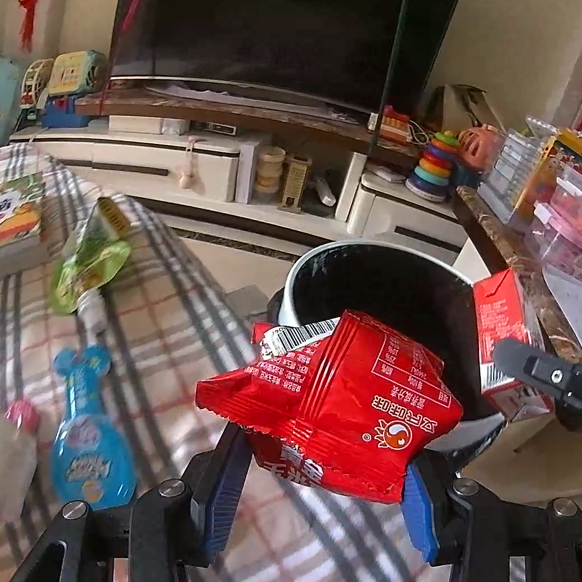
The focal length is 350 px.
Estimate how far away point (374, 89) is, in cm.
95.4
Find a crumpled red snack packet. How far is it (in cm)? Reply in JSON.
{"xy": [335, 398], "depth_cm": 9.6}
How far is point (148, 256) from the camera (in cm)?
25.4
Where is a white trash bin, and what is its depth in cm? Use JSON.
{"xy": [291, 292], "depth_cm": 23.6}
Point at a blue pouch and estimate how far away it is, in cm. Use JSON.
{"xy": [86, 438], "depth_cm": 13.9}
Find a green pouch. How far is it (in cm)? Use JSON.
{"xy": [91, 264], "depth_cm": 20.5}
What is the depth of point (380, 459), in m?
0.094
